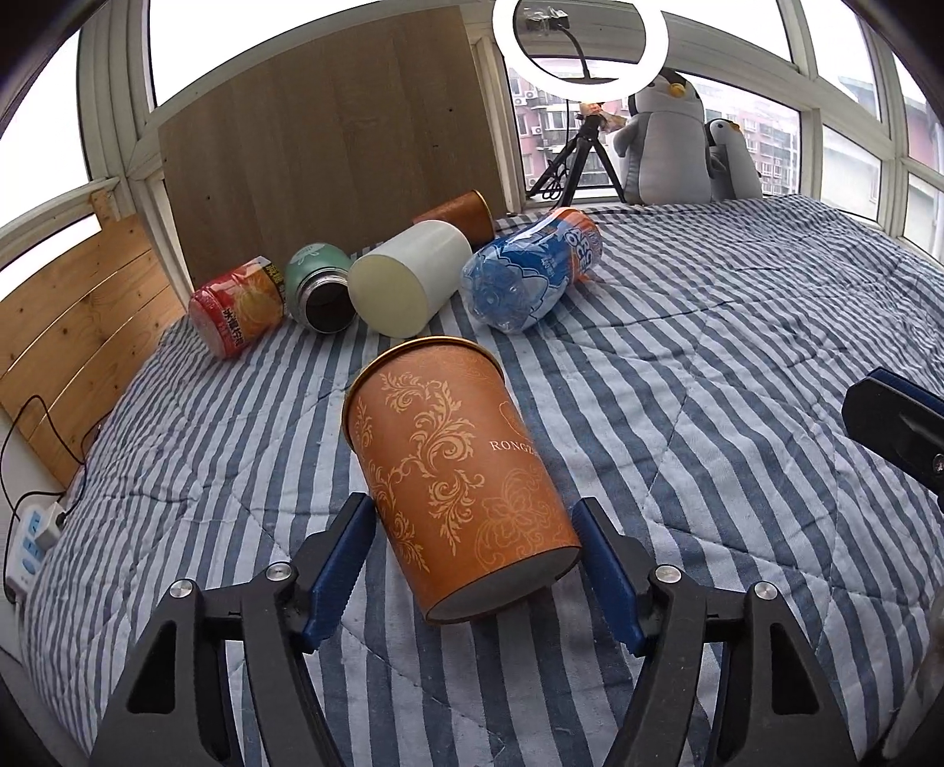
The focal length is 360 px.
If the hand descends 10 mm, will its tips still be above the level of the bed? Yes
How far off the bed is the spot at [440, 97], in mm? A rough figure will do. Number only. 214
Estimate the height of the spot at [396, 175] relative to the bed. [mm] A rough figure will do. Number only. 105
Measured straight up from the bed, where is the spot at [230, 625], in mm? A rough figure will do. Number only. 69
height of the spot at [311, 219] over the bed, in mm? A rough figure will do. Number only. 78
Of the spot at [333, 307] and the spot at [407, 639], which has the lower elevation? spot at [407, 639]
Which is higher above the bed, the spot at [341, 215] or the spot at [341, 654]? spot at [341, 215]
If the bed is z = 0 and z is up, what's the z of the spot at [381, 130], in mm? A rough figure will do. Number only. 181
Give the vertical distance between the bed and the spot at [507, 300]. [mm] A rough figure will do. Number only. 28
